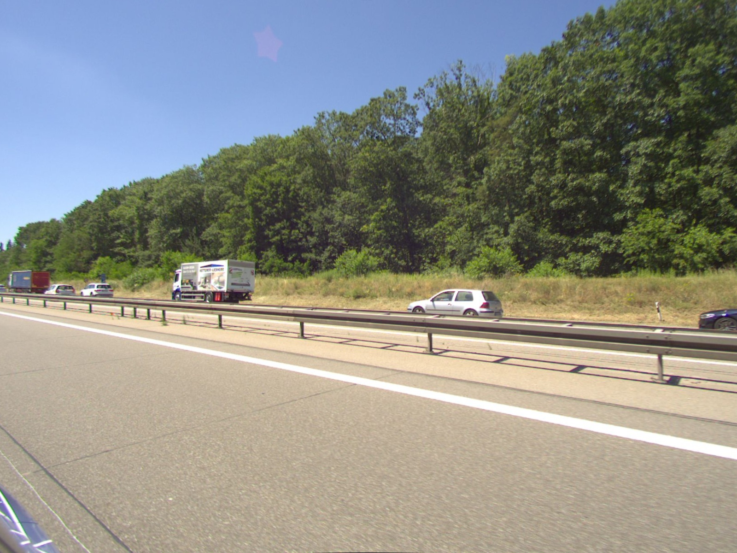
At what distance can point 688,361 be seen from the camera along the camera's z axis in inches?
333

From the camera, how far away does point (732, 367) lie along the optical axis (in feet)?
25.8

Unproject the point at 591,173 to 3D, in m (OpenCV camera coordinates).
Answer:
(19.37, -8.69, 39.89)

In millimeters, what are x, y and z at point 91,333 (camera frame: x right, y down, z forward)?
(-8045, 1615, 13368)

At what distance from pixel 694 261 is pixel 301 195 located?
46.5 metres

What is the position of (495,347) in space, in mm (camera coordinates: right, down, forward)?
(2787, 1508, 10048)

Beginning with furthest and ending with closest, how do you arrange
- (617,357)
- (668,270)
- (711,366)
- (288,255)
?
(288,255)
(668,270)
(617,357)
(711,366)

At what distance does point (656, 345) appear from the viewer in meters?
6.26

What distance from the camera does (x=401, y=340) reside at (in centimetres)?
1170

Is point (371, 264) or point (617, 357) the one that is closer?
point (617, 357)

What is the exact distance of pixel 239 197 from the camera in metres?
74.1

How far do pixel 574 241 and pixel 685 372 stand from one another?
34.8 metres

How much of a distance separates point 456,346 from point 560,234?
120 feet

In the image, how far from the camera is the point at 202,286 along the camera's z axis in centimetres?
3826

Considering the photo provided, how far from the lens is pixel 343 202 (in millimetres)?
56743

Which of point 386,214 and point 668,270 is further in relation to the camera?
point 386,214

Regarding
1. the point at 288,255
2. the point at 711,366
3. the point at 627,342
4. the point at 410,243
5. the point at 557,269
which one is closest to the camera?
the point at 627,342

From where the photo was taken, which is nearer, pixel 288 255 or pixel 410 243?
pixel 410 243

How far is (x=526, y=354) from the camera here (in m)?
9.21

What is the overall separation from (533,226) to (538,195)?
3.07m

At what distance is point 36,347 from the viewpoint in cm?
1065

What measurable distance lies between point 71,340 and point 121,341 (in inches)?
52.4

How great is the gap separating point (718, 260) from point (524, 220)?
569 inches
